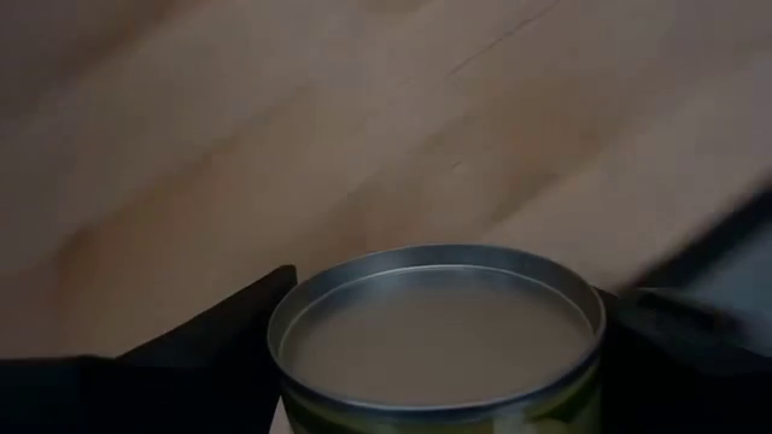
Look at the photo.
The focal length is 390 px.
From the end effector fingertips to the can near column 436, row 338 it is 3 cm.
